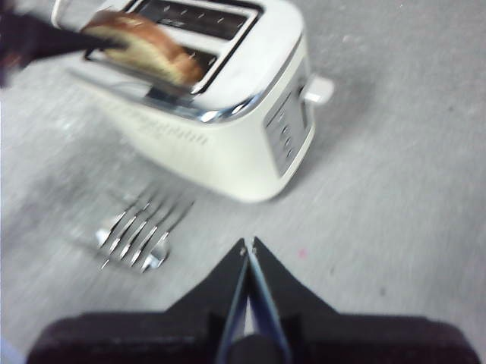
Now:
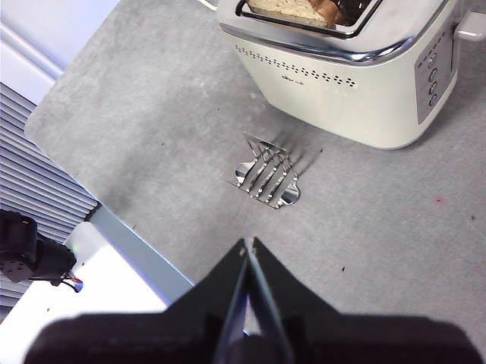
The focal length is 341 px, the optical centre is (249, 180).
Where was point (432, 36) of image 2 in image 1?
[276, 97]
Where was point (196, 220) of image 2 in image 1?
[46, 289]
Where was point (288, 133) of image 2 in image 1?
[159, 182]
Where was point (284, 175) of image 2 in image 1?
[153, 231]
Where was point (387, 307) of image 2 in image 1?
out of view
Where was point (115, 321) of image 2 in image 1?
on the gripper
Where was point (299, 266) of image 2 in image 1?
hidden
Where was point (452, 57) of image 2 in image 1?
[304, 115]
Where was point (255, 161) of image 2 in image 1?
[122, 215]
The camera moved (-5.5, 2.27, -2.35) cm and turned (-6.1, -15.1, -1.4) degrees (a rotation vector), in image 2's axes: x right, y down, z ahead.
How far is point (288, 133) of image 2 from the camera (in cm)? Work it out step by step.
Same point in image 1: (159, 182)
Lens distortion: small
Corrected for the turn = (159, 182) rotated by (6.1, 15.1, 1.4) degrees = (251, 145)
Disparity in x = 251 − 288 = -37 px
Pixels from centre = 251 − 249 = 2 px
Depth = (focal length × move right − pixels from centre × move ahead) ÷ disparity = (341 × (-5.5) − 2 × (-2.35)) ÷ (-37) = (-1875.5 − (-4.7)) ÷ (-37) = -1870.8 ÷ (-37) = 50.6 cm
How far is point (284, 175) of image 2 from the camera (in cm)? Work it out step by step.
Same point in image 1: (153, 231)
Lens distortion: small
Corrected for the turn = (153, 231) rotated by (6.1, 15.1, 1.4) degrees = (245, 192)
Disparity in x = 245 − 284 = -39 px
Pixels from centre = 245 − 249 = -4 px
Depth = (focal length × move right − pixels from centre × move ahead) ÷ disparity = (341 × (-5.5) − (-4) × (-2.35)) ÷ (-39) = (-1875.5 − 9.4) ÷ (-39) = -1884.9 ÷ (-39) = 48.3 cm
